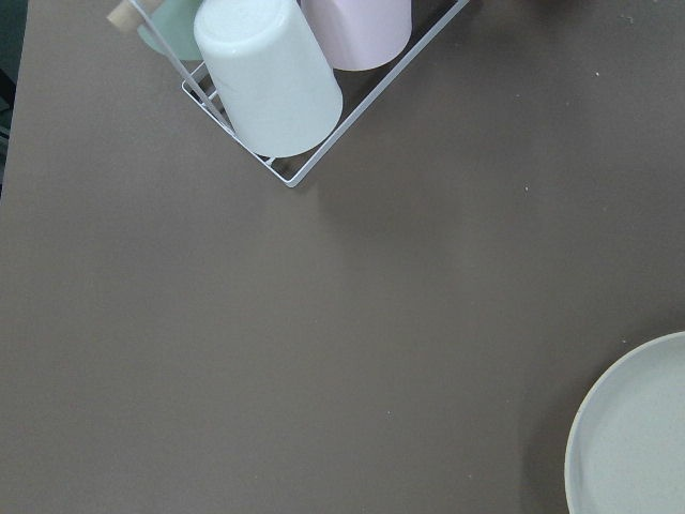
I'm checking: the point at [538, 298] further than 20 centimeters from the camera? Yes or no?
Answer:
yes
Estimate depth: the point at [162, 73]. A rough figure will do.
Answer:
44 centimeters
Guess how far the point at [157, 17] is from the lens. A rough figure will do.
Answer:
30 centimeters
Could you work out the distance between the point at [228, 237] and the point at [187, 187]? A rough figure will do.
Answer:
6 centimeters
